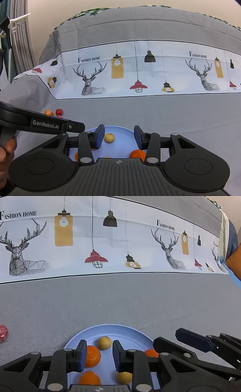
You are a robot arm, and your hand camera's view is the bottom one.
Prompt: Work out how far the light blue plate located at (125, 330) is from the camera's viewpoint.
Response: About 29.2 cm

Prompt: Tell me the distance from the camera to point (143, 208).
Response: About 55.5 cm

Prompt: How much more depth does point (215, 293) have than point (178, 364)?
Response: About 54.4 cm

Prompt: What distance is point (30, 304) from the camera at?
Response: About 29.1 cm

Prompt: please estimate depth for point (2, 325)
Response: About 20.7 cm

